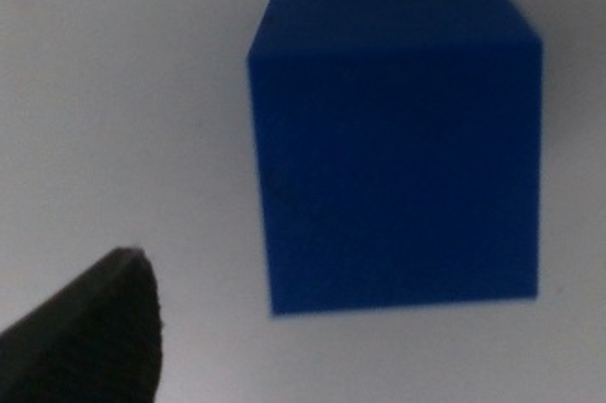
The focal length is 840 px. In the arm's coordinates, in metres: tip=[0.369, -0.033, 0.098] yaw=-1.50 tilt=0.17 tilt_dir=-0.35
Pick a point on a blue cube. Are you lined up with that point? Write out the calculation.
Blue cube: pixel (395, 69)
Going straight down, the gripper lands at: (393, 242)
Offset right in the picture ≈ 0.000 m
Offset up in the picture ≈ 0.031 m
Picture right, in the arm's axes = (cos(yaw), sin(yaw)) = (cos(-1.50), sin(-1.50)) = (0.071, -0.997)
Picture up, in the arm's axes = (-sin(yaw), cos(yaw)) = (0.997, 0.071)
Move = offset right * picture right + offset up * picture up = 0.000 * (0.071, -0.997) + 0.031 * (0.997, 0.071) = (0.031, 0.002) m
New position = tip + move = (0.369, -0.033) + (0.031, 0.002) = (0.400, -0.031) m
Distance to move = sqrt(0.031^2 + 0.002^2) = 0.031 m
Lined up (within 0.02 m)? 0.031 >= 0.02, so no
